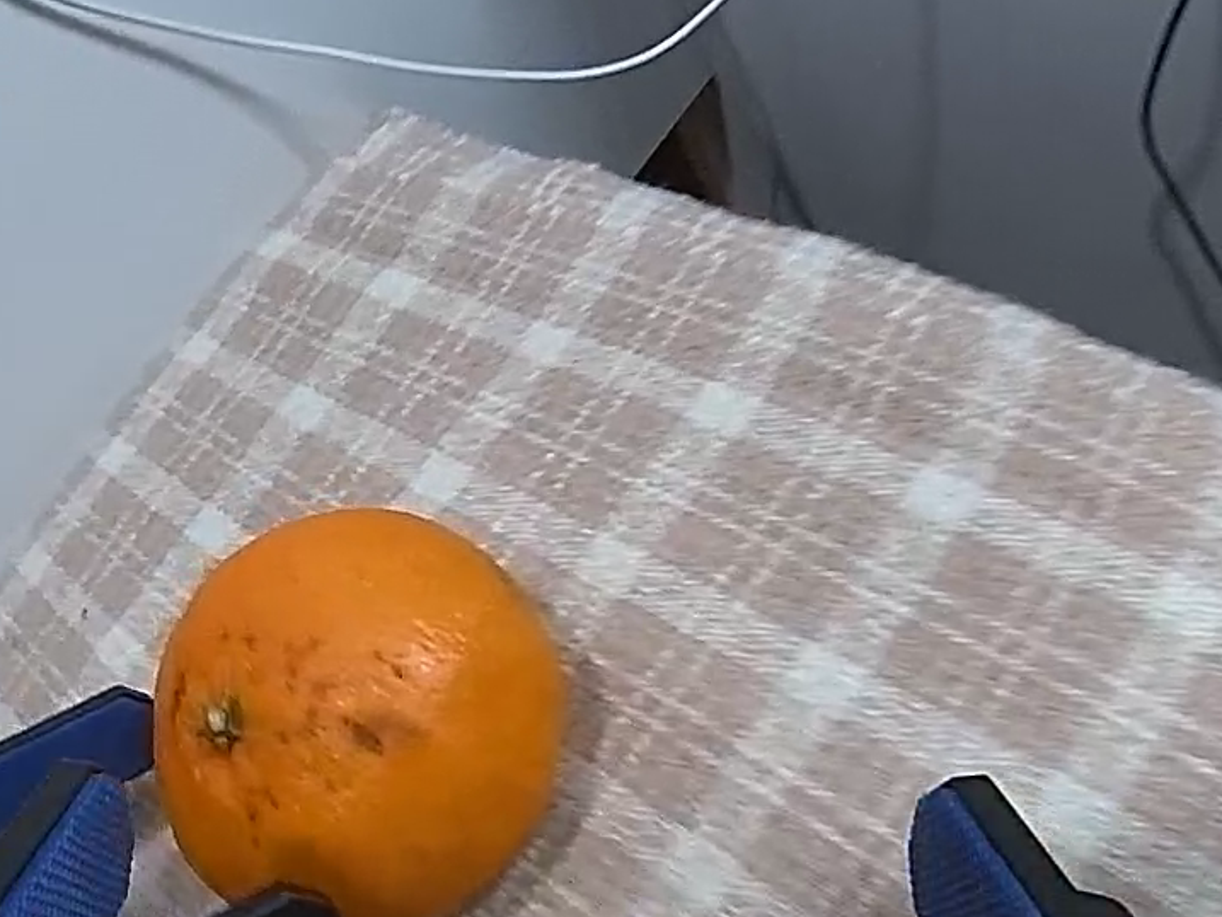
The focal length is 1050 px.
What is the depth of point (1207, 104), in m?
0.290
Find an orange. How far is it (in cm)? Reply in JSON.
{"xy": [358, 691], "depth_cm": 14.2}
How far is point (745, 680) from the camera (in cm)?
16.9
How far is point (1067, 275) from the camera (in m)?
0.410
